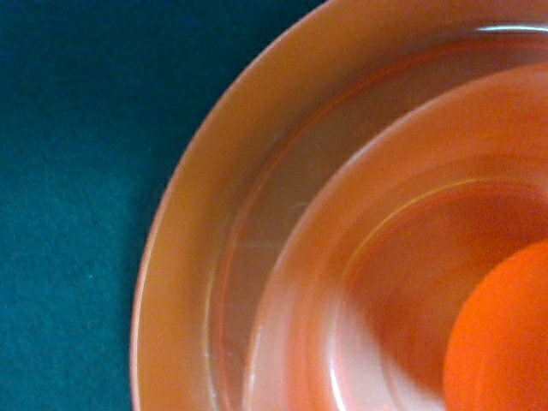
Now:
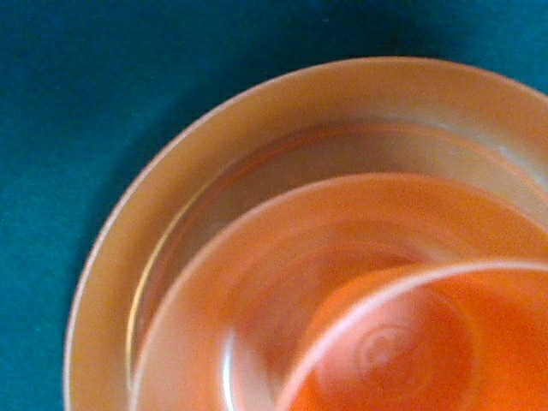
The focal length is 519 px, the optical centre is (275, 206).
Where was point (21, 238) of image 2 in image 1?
[74, 164]
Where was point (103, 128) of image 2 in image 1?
[180, 30]
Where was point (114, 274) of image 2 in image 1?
[192, 210]
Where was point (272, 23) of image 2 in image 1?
out of view
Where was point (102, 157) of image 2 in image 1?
[178, 67]
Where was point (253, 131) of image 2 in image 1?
[375, 35]
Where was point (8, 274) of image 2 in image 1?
[55, 208]
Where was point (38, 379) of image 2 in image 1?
[88, 341]
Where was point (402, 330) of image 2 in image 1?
out of view
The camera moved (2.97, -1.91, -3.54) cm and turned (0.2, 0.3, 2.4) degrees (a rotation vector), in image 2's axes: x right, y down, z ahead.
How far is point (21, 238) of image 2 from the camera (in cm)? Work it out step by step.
Same point in image 1: (74, 164)
Lens distortion: small
With the camera's turn undone = (74, 164) rotated by (-0.2, -0.3, -2.4) degrees = (69, 174)
Parallax in y = 174 - 238 = -64 px
Pixels from centre = 174 - 206 = -32 px
Depth = (focal length * move down - pixels from centre * move ahead) / parallax = (519 * (-1.91) - (-32) * (-3.54)) / (-64) = (-991.29 - 113.28) / (-64) = -1104.57 / (-64) = 17.3 cm
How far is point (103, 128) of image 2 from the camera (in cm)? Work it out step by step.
Same point in image 1: (180, 30)
Lens distortion: small
With the camera's turn undone = (180, 30) rotated by (-0.2, -0.3, -2.4) degrees = (170, 36)
Parallax in y = 36 - 128 = -92 px
Pixels from centre = 36 - 206 = -170 px
Depth = (focal length * move down - pixels from centre * move ahead) / parallax = (519 * (-1.91) - (-170) * (-3.54)) / (-92) = (-991.29 - 601.8) / (-92) = -1593.09 / (-92) = 17.3 cm
